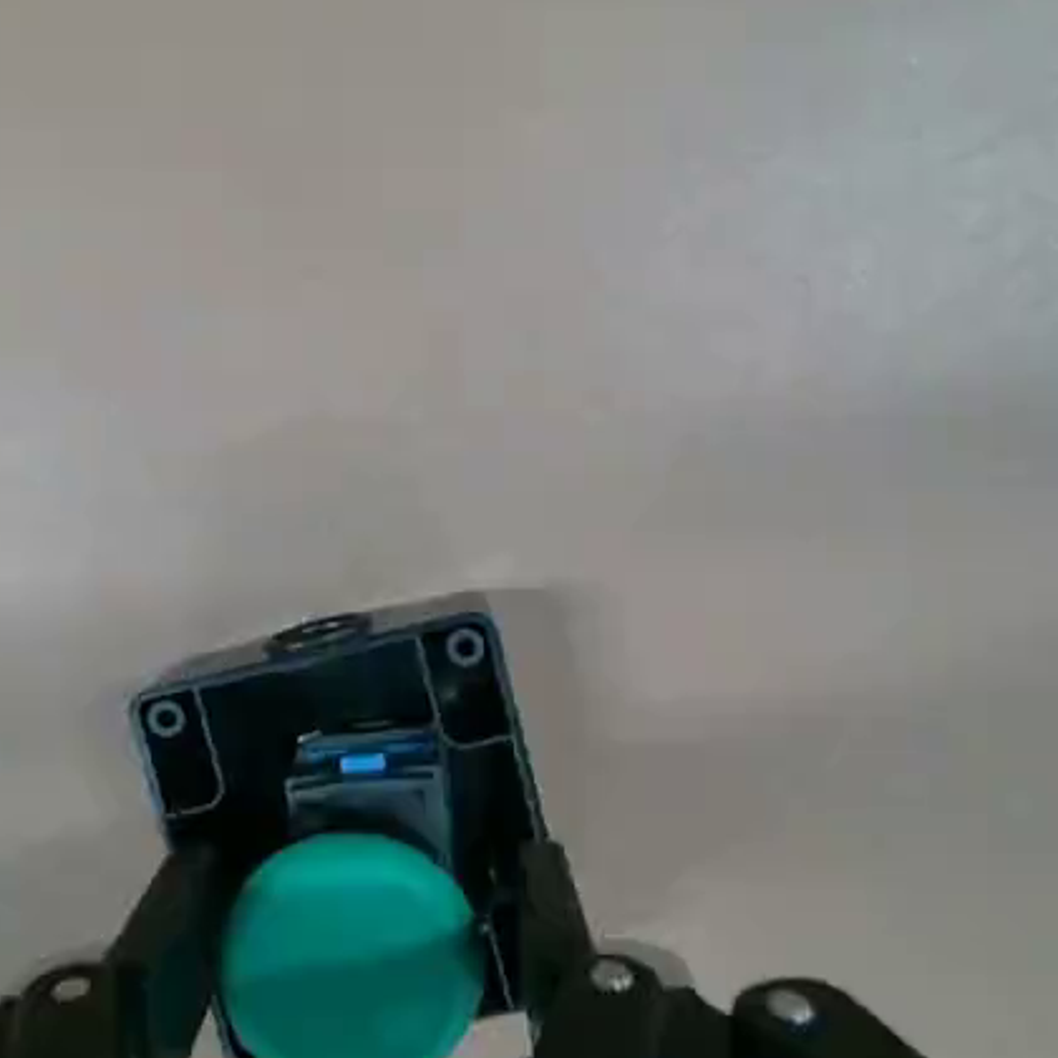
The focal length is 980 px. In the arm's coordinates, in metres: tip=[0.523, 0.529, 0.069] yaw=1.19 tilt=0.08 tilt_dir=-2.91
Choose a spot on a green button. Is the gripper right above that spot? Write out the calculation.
Green button: pixel (346, 958)
Where the gripper would land: (373, 877)
Error right in the image: about -0.003 m
Error up in the image: about -0.008 m
Image right, in the arm's axes = (cos(yaw), sin(yaw)) = (cos(1.19), sin(1.19)) = (0.372, 0.928)
Image up, in the arm's axes = (-sin(yaw), cos(yaw)) = (-0.928, 0.372)
Move = error right * image right + error up * image up = -0.003 * (0.372, 0.928) + (-0.008) * (-0.928, 0.372) = (0.006, -0.006) m
Goal = tip + move = (0.523, 0.529) + (0.006, -0.006) = (0.529, 0.523) m
Distance to move = sqrt(0.006^2 + (-0.006)^2) = 0.008 m
Lined up (within 0.02 m)? 0.008 < 0.02, so yes
